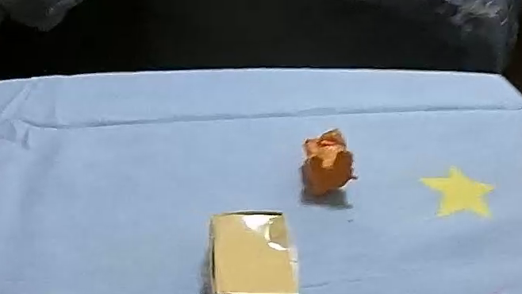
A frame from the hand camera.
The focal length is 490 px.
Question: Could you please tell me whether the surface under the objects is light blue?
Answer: Yes, it is light blue.

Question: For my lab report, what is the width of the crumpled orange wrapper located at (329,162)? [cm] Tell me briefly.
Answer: It measures about 3.0 cm.

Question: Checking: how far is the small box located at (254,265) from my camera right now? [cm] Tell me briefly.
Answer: Its depth is about 20.7 cm.

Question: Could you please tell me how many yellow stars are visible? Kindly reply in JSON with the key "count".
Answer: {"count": 1}

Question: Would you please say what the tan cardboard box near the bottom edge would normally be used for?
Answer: Holding or packaging items

